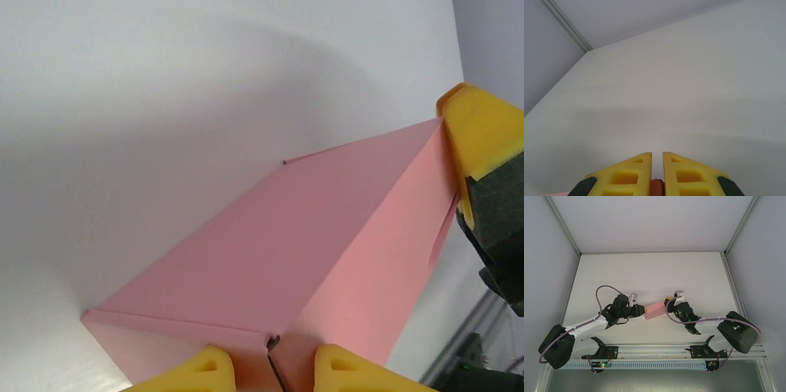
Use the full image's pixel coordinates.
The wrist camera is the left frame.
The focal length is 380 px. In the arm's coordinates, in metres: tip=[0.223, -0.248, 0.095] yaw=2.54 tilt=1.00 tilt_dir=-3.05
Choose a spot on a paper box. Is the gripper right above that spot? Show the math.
Paper box: pixel (297, 248)
Spot straight below the gripper: (121, 331)
Offset right in the picture ~ 0.016 m
Offset up in the picture ~ 0.030 m
Picture right, in the arm's axes = (cos(yaw), sin(yaw)) = (cos(2.54), sin(2.54)) = (-0.824, 0.566)
Picture up, in the arm's axes = (-sin(yaw), cos(yaw)) = (-0.566, -0.824)
Move = offset right * picture right + offset up * picture up = 0.016 * (-0.824, 0.566) + 0.030 * (-0.566, -0.824) = (-0.030, -0.016) m
Target = tip + move = (0.223, -0.248) + (-0.030, -0.016) = (0.193, -0.264) m
Length of the move = sqrt((-0.030)**2 + (-0.016)**2) = 0.034 m
Lined up (within 0.02 m)? 0.034 >= 0.02, so no
